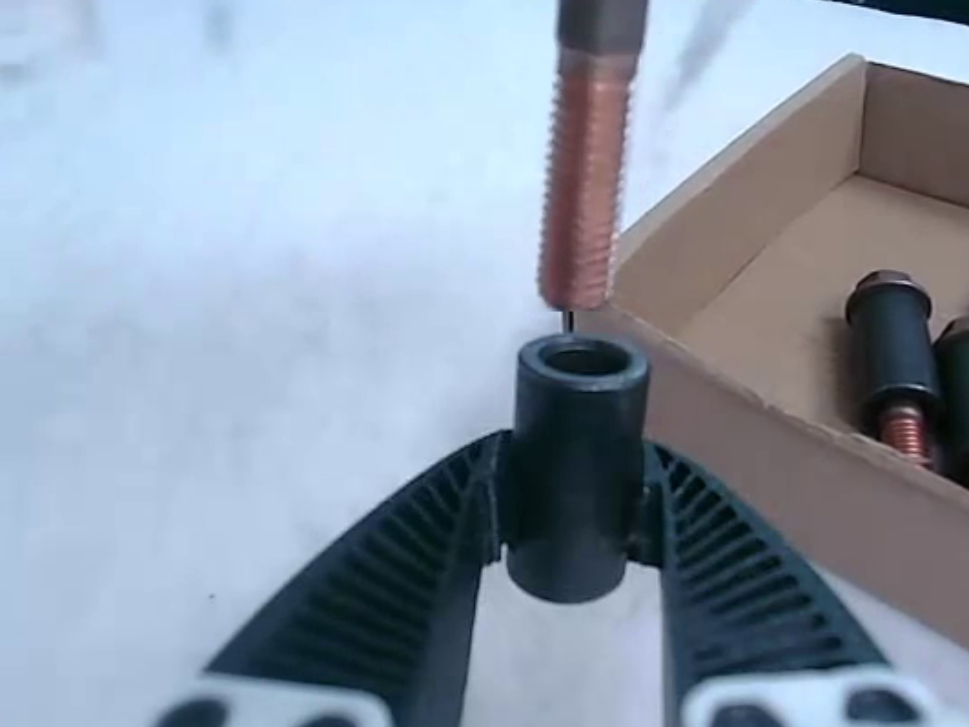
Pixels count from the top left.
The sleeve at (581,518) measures 2.1 centimetres across.
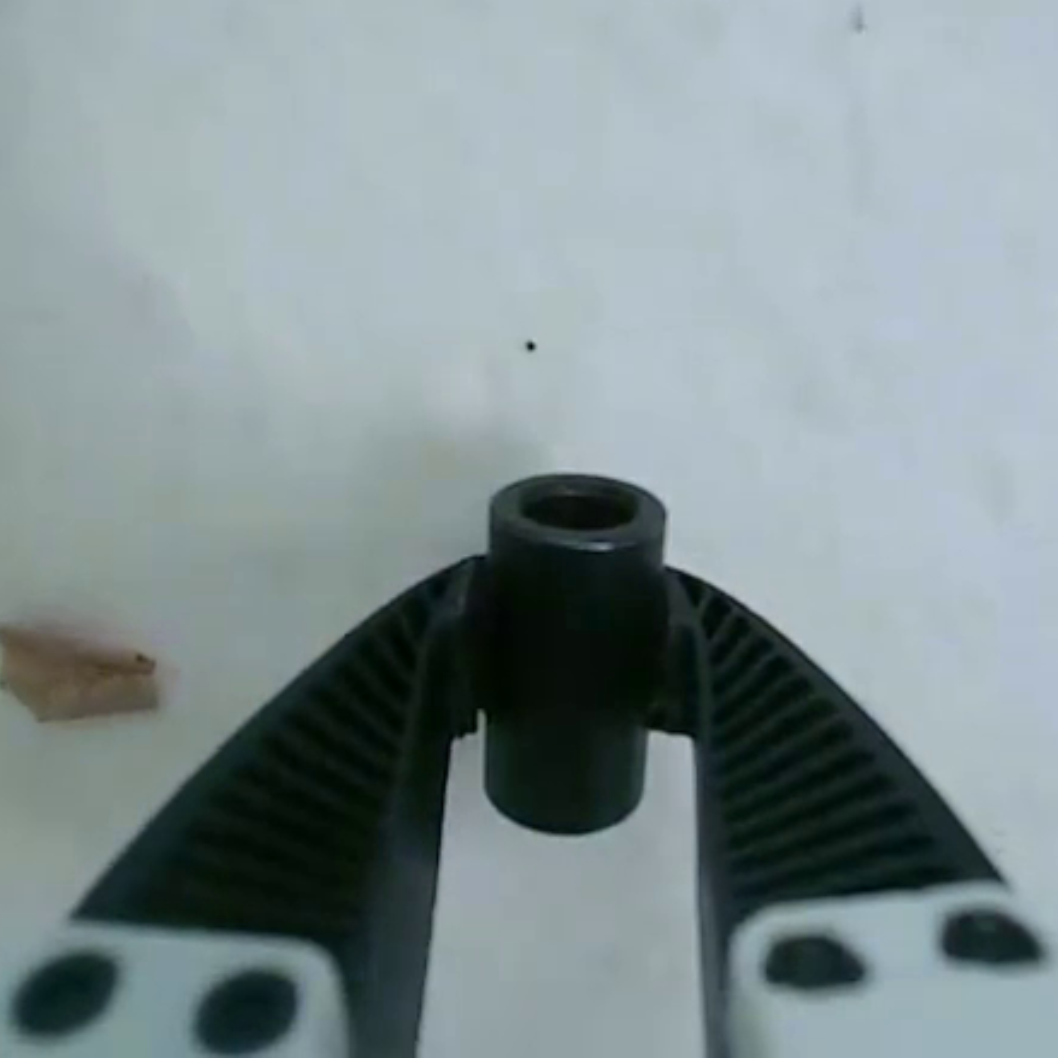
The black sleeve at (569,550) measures 2.2 centimetres across.
